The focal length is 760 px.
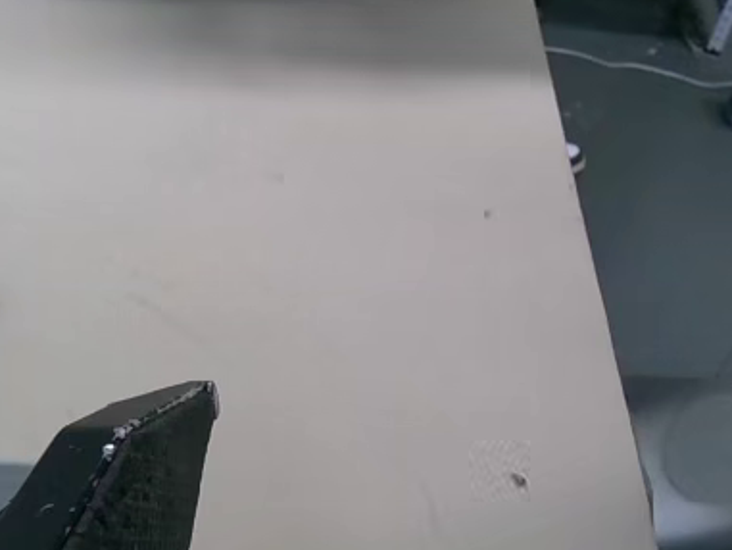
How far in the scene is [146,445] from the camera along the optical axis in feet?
0.255

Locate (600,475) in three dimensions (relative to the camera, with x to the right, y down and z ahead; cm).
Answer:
(6.2, 5.3, 19.2)

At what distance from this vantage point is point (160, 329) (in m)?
0.212

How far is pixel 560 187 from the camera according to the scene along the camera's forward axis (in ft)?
0.872

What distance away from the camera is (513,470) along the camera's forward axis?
191 millimetres

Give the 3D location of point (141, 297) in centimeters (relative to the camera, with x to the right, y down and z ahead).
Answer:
(-6.4, 0.7, 21.9)

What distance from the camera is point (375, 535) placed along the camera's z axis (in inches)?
6.88

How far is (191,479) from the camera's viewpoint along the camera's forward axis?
92 millimetres

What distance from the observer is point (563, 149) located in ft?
0.917

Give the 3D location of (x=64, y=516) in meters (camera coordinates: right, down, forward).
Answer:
(-0.026, 0.020, 0.064)

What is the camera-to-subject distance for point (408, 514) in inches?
7.07

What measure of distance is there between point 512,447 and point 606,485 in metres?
0.026

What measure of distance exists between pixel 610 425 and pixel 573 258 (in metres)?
0.062

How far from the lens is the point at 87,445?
0.073 m

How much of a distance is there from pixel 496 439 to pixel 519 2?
223mm
